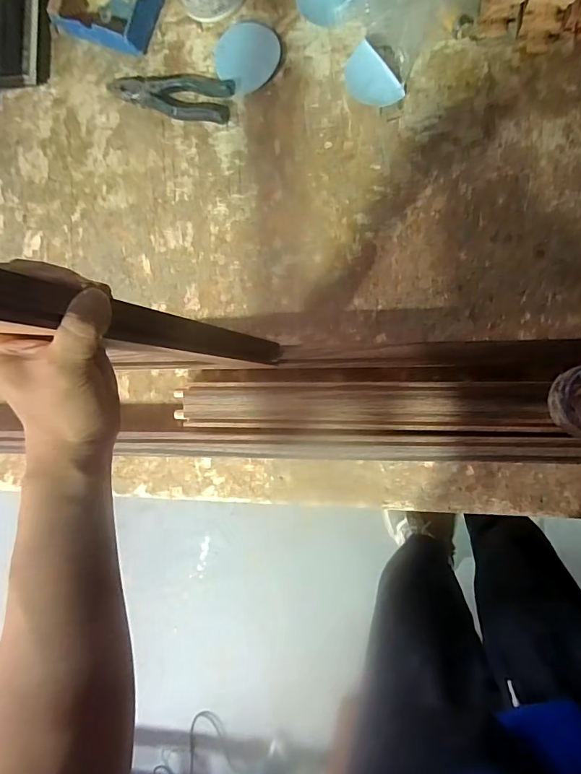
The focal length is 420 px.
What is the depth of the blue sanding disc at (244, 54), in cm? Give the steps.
Opposite edges: (246, 20), (246, 95)
Physical size across the line of sight ≈ 10.7 cm
Apparent size = 95 − 20 = 75 px
Distance from the camera = focal length × physical size / apparent size = 420 × 10.7 / 75 = 59.9 cm
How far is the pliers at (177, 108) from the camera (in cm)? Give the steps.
Opposite edges: (108, 84), (232, 98)
Physical size across the line of sight ≈ 18.3 cm
Apparent size = √((232 − 108)² + (98 − 84)²) = 125 px
Distance from the camera = focal length × physical size / apparent size = 420 × 18.3 / 125 = 61.5 cm
